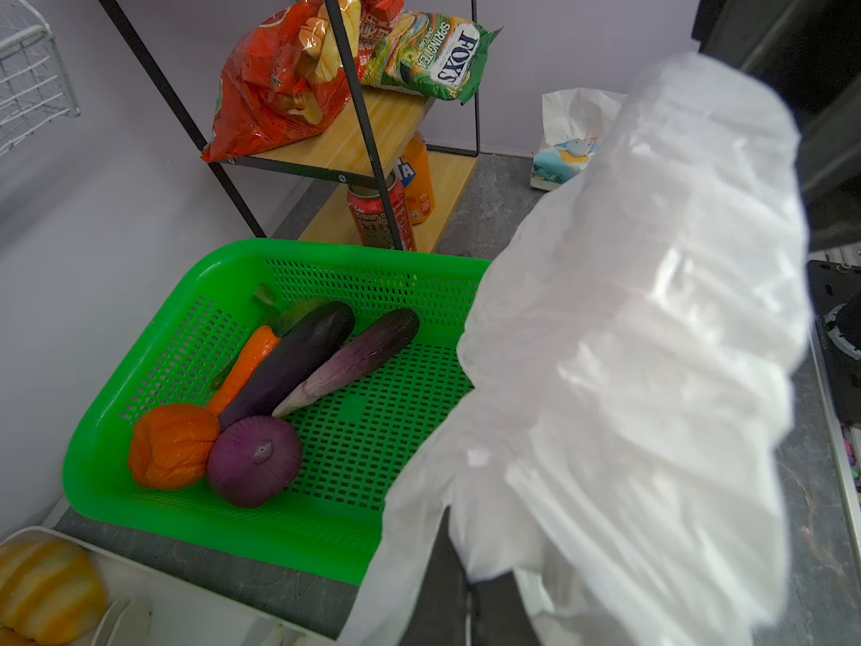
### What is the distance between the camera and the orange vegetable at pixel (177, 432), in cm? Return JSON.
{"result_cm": 30.7}

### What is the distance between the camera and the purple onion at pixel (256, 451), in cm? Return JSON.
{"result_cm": 31.3}

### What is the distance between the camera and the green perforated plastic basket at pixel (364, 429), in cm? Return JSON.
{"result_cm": 37.6}

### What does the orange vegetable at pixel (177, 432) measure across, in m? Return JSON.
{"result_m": 0.063}

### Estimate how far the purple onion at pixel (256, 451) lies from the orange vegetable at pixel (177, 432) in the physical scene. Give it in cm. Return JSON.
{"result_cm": 6.7}

